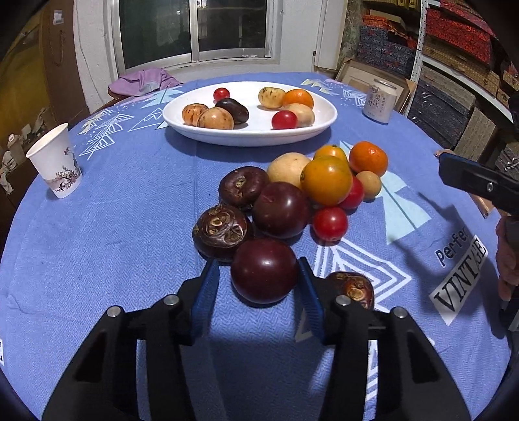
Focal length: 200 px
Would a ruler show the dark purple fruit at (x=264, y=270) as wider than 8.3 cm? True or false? False
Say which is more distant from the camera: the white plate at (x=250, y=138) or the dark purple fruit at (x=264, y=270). white plate
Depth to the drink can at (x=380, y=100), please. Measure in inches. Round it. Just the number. 12
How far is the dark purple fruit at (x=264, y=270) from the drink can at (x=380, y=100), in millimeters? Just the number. 405
